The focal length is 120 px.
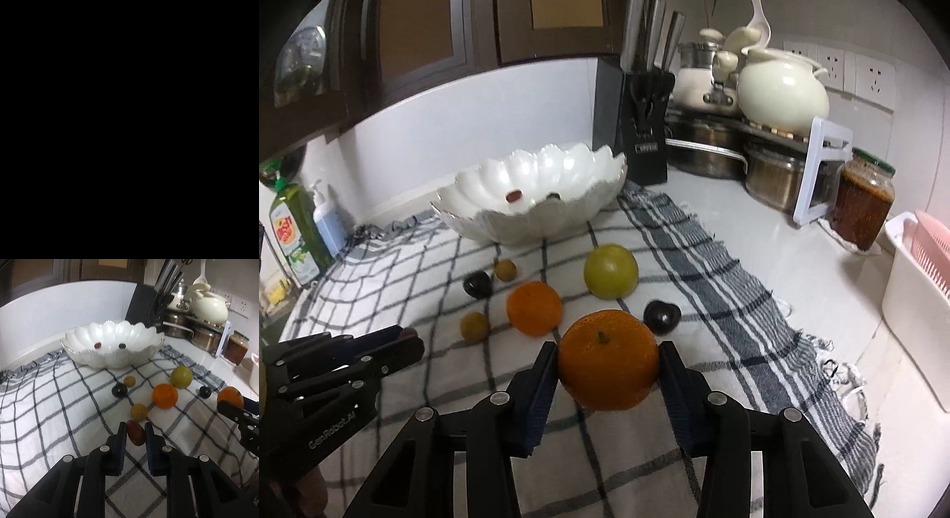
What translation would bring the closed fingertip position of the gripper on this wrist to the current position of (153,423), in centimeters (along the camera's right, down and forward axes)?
(3.2, 1.4, 5.4)

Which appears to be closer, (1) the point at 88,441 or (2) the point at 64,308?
(1) the point at 88,441

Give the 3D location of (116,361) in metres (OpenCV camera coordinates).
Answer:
(-0.026, -0.053, 0.242)

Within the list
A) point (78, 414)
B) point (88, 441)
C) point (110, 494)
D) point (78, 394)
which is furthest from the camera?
point (78, 394)

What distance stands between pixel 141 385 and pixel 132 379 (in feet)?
0.078

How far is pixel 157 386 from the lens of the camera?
0.670ft

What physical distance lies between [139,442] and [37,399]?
0.763 ft

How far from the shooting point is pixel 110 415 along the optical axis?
192 millimetres

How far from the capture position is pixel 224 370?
337mm

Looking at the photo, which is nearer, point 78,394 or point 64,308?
point 78,394

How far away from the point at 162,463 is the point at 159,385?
0.154 m

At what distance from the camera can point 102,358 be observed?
0.226 meters

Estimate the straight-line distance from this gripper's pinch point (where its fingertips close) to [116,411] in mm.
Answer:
76

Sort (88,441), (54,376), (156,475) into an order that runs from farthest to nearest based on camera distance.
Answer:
(54,376)
(88,441)
(156,475)

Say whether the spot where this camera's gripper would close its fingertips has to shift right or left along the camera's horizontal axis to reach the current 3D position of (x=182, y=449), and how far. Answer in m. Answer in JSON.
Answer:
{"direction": "right", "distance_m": 0.071}

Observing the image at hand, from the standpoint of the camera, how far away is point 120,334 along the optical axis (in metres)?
0.412

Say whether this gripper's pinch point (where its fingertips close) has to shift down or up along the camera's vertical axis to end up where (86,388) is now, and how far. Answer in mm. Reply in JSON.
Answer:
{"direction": "up", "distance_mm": 43}

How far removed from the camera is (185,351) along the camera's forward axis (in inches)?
15.99

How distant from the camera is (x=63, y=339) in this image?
27.0cm

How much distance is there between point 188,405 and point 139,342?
25.7 cm

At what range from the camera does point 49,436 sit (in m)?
0.154

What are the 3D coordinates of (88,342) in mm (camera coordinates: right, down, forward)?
(-138, -152, 371)

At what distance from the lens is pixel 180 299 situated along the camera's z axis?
0.396 m

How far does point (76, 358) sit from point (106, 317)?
1.053 feet

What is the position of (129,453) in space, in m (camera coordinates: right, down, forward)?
(-0.001, 0.087, 0.146)

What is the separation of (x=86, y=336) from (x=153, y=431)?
383mm

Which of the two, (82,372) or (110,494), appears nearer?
(110,494)
